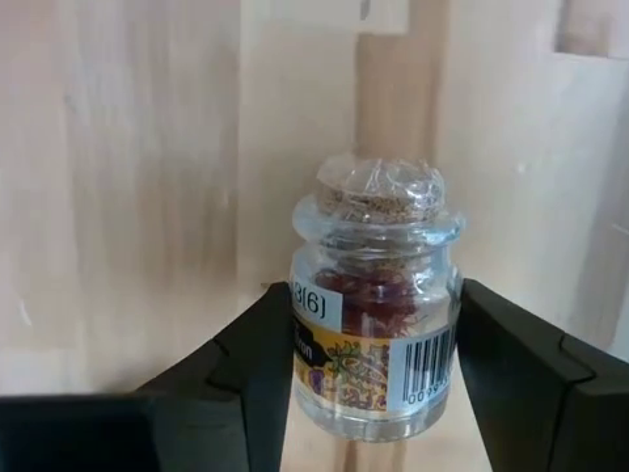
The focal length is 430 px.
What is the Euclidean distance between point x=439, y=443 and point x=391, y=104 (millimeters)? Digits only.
120

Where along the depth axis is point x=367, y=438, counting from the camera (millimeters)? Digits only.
93

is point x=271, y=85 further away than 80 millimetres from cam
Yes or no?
Yes.

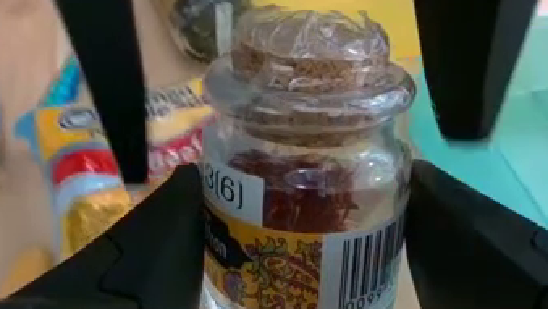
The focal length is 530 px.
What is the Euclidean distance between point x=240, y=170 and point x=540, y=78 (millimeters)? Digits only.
336

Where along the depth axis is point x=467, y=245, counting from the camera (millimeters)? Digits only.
79

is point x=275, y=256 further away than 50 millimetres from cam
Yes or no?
Yes.

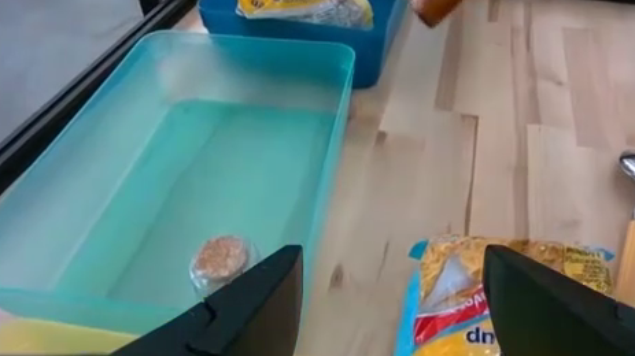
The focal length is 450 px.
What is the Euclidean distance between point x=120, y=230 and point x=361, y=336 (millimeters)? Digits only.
194

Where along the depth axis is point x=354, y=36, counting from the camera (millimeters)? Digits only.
399

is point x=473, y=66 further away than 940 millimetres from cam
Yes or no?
No.

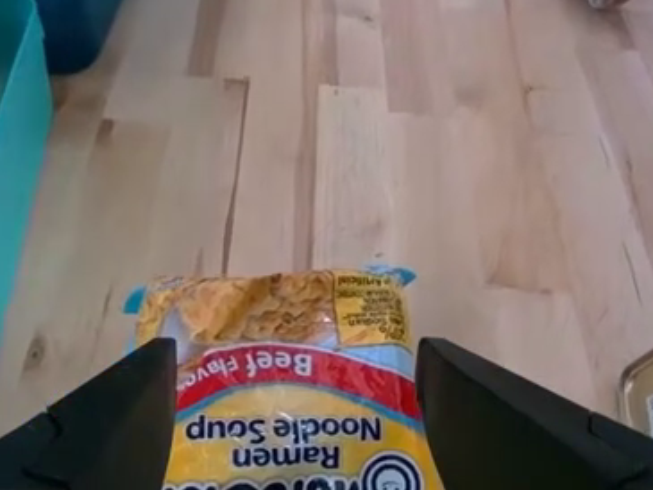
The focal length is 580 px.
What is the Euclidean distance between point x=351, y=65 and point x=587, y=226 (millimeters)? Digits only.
176

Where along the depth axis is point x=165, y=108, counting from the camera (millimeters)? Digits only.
351

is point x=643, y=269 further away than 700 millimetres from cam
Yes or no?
No.

